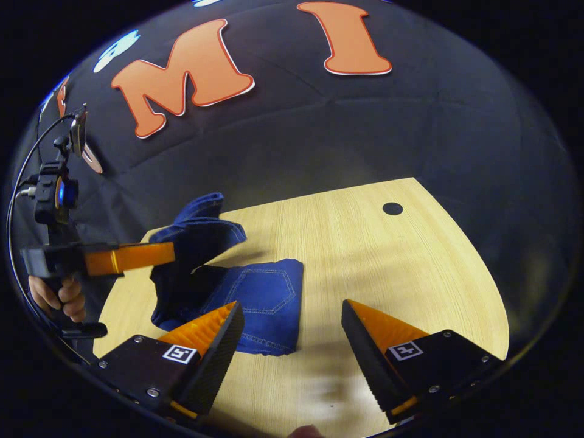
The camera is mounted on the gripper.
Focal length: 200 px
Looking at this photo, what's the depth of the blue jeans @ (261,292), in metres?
0.342 m.
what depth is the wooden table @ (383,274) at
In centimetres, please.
32.6 cm.
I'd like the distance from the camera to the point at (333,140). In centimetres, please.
45.9 cm.
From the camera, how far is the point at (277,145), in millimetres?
467 mm.
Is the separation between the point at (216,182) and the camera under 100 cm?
Yes.
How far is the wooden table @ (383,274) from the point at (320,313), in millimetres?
143 mm.
